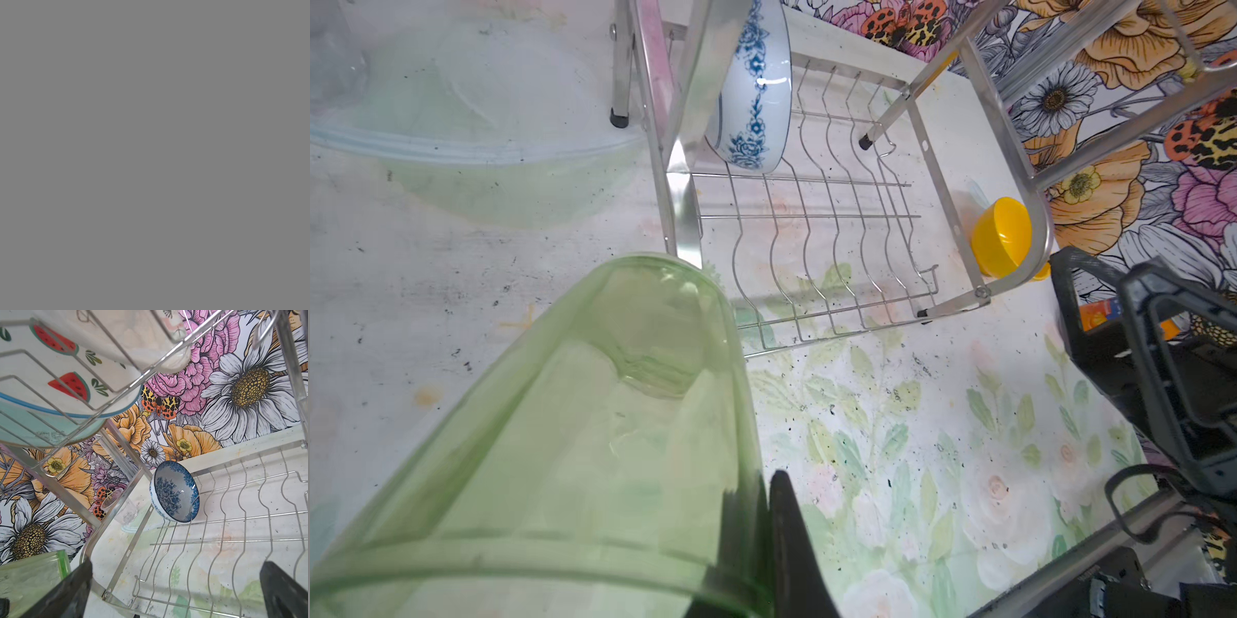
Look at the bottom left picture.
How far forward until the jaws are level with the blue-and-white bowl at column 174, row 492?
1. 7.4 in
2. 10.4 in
2.

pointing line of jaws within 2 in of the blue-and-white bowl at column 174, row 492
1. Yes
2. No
2.

